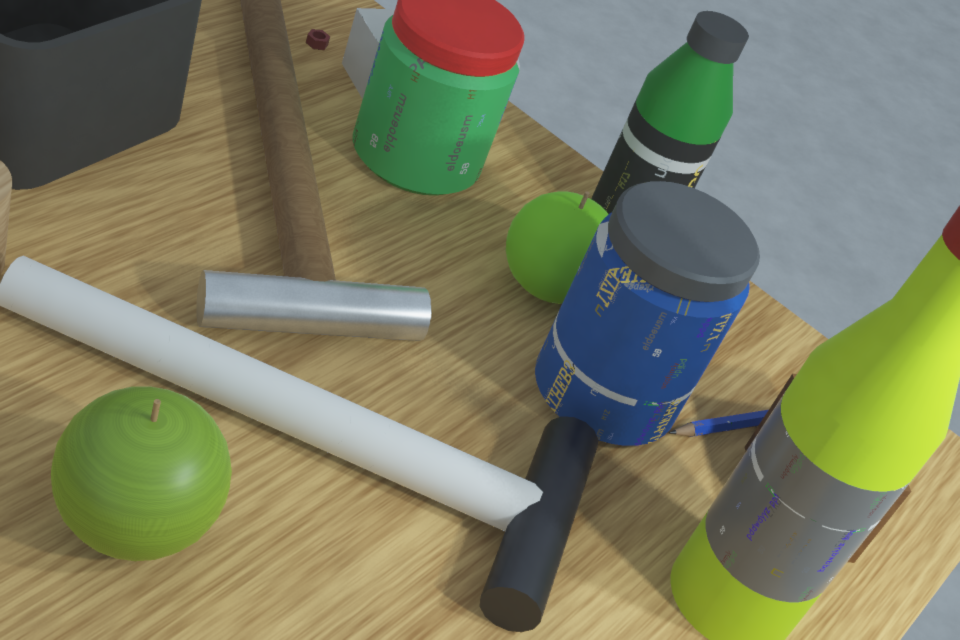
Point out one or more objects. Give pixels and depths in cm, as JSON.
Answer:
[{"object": "hammer", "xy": [299, 225], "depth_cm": 67.2}, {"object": "pencil", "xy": [720, 424], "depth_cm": 68.5}]

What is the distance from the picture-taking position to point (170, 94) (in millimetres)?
716

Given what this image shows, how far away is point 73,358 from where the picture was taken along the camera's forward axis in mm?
597

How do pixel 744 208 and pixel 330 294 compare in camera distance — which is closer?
pixel 330 294

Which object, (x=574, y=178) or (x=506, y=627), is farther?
(x=574, y=178)

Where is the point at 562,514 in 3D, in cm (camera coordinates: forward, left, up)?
(58.4, -3.6, -8.5)

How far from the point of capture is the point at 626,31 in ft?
7.882

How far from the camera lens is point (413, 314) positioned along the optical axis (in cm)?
65.3

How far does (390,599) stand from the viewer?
554 millimetres

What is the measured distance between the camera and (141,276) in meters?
0.648

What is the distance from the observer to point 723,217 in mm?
626

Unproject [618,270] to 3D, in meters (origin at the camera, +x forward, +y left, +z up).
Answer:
(0.602, -0.062, 0.022)

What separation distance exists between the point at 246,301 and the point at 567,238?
17.1 centimetres

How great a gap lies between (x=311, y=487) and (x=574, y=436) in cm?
12.4

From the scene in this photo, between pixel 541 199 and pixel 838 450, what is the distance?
25.1cm

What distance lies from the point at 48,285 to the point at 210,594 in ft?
0.530

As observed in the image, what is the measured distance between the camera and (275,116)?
0.735 m

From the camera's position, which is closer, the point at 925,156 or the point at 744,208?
the point at 744,208
